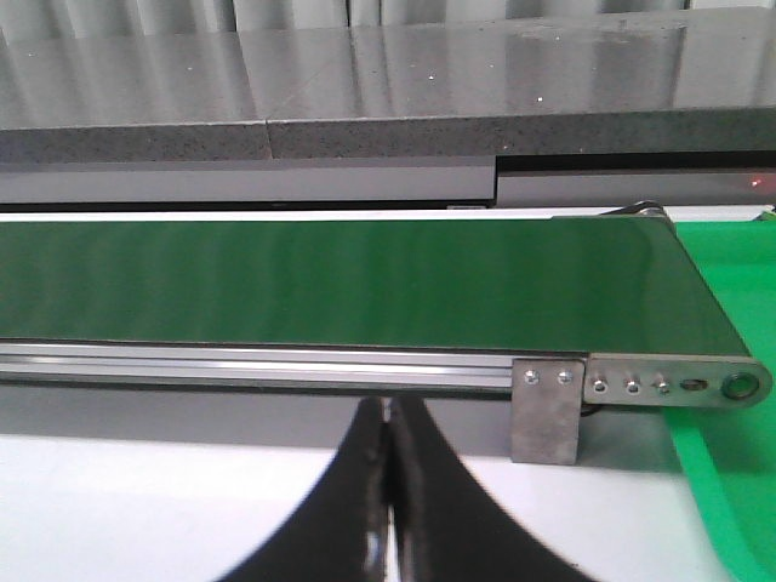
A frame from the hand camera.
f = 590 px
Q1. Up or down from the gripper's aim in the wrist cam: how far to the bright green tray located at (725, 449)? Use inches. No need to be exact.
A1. Should be 5 in down.

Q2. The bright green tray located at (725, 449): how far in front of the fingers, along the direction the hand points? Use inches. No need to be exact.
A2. Still 6 in.

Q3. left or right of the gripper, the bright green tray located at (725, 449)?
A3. Confirmed: right.

